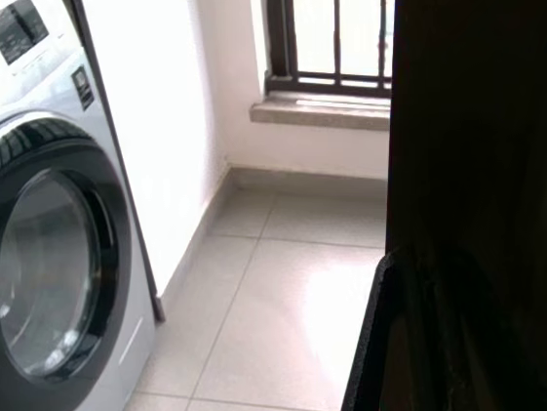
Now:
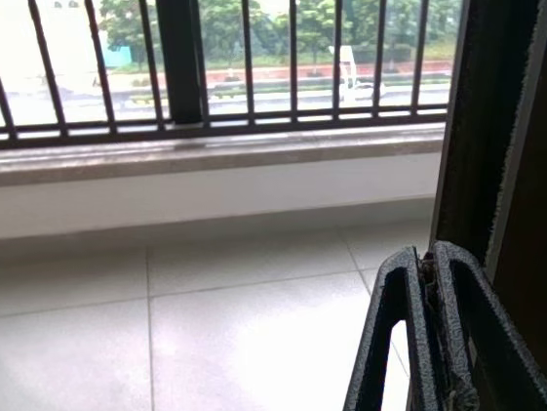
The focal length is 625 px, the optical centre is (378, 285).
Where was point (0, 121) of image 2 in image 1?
[374, 71]
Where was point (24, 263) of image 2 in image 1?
[363, 201]
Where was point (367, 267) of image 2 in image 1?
out of view
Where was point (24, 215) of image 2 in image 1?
[372, 158]
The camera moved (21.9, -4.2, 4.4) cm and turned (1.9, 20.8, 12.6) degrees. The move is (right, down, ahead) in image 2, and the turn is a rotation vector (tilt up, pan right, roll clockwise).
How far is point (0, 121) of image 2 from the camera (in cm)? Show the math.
Match in image 1: (374, 71)
Lens distortion: small
Without the rotation = (374, 71) rotated by (-1.9, -20.8, -12.6) degrees = (89, 109)
Shift in x = 89 − 0 = 89 px
Pixels from centre = 89 − 378 = -289 px
Depth = (focal length × move right − pixels from centre × move ahead) / shift = (625 × 21.9 − (-289) × 4.4) / 89 = (13687.5 − (-1271.6)) / 89 = 14959.1 / 89 = 168.1 cm
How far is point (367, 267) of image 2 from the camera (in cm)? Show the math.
Match in image 1: out of view, so can't triangulate
Estimated depth ≈ 184.1 cm
